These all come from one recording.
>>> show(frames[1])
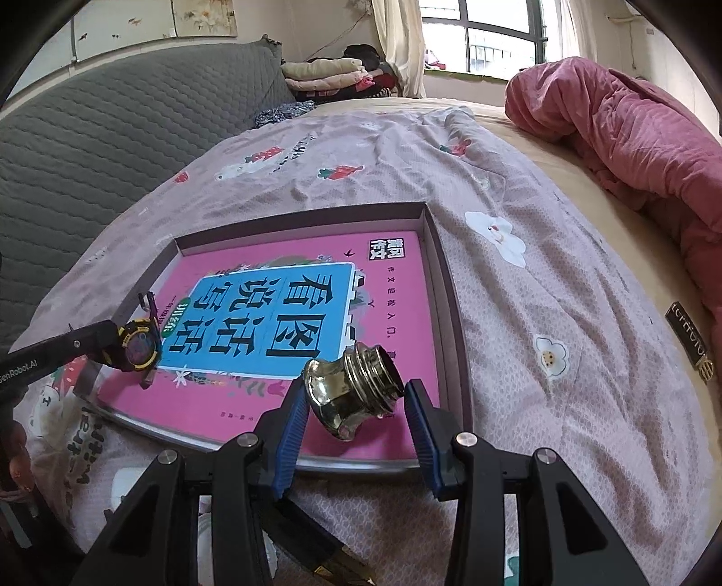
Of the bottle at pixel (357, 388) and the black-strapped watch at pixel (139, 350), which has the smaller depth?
bottle
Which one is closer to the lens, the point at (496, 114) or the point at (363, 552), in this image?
point at (363, 552)
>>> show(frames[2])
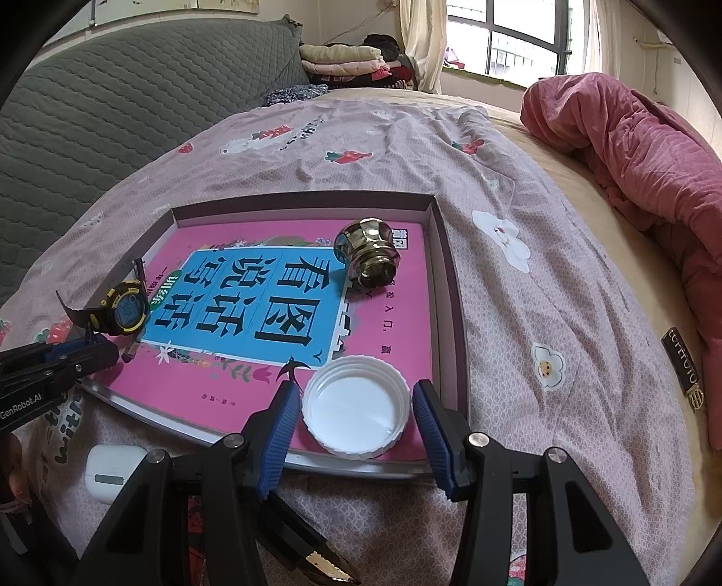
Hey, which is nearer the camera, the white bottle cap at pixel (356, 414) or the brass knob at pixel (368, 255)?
white bottle cap
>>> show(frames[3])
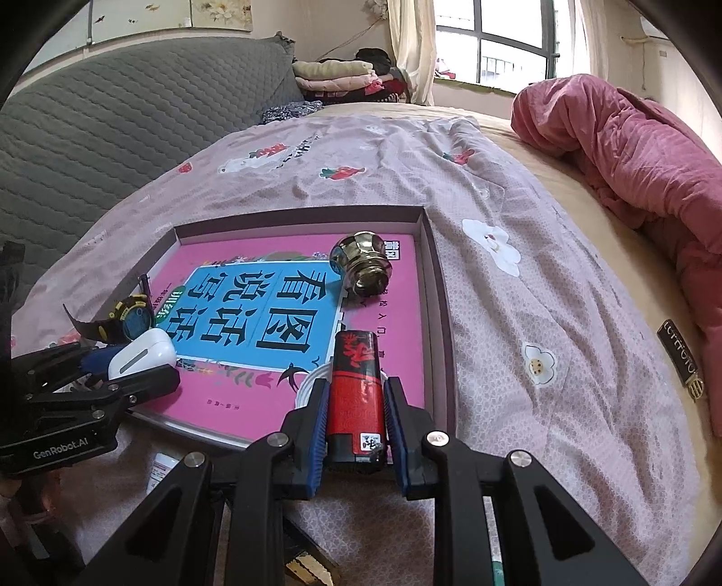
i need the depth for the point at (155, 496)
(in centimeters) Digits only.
4.5
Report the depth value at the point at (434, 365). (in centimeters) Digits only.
15.1
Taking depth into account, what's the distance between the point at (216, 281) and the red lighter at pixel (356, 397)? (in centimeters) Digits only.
19.6
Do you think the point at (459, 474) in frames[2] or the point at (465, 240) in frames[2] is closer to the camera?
point at (459, 474) in frames[2]
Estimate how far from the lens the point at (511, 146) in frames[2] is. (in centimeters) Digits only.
47.8
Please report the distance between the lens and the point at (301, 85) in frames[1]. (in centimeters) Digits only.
127.7
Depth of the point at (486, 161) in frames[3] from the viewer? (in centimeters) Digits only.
37.7
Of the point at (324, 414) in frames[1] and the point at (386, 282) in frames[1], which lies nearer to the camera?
point at (324, 414) in frames[1]
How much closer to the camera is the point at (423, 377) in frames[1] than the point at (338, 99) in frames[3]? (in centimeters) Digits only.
120.6
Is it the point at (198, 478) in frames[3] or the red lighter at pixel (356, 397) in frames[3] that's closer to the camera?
point at (198, 478) in frames[3]
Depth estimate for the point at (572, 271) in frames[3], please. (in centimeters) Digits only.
20.0
